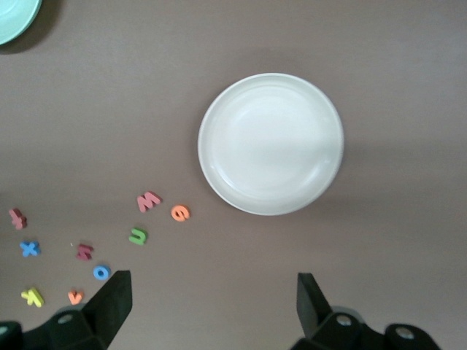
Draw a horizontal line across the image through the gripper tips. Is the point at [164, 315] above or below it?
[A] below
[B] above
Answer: [A] below
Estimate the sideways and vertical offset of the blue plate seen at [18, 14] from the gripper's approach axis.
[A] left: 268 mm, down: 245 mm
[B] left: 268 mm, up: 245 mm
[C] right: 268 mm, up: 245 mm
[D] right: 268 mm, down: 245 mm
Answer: [B] left: 268 mm, up: 245 mm
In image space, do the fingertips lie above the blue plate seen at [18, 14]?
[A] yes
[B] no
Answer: [B] no
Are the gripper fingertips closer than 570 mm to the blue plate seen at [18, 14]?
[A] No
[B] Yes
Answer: [B] Yes
